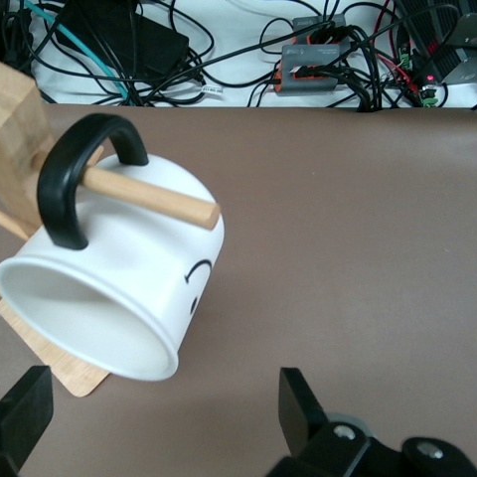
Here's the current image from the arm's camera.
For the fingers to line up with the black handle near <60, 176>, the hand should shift 37 millimetres left.
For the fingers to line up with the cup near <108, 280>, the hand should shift 22 millimetres left.
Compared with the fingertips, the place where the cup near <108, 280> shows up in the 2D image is higher.
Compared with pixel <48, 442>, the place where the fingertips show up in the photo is higher.
